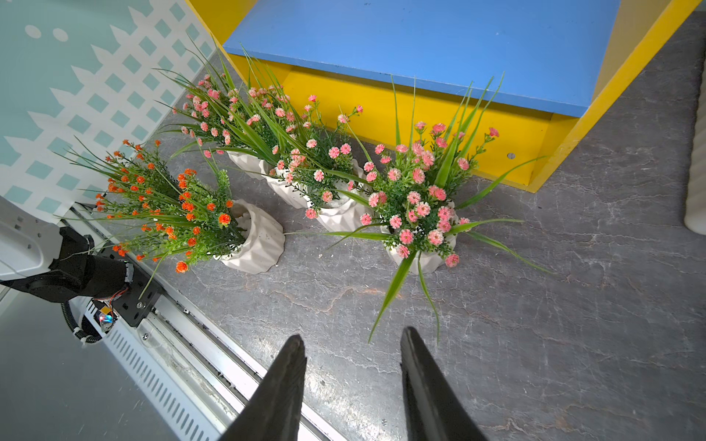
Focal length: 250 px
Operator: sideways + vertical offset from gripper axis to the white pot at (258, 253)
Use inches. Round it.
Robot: 5 left; 5 down
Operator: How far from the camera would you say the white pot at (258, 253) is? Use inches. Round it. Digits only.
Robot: 14
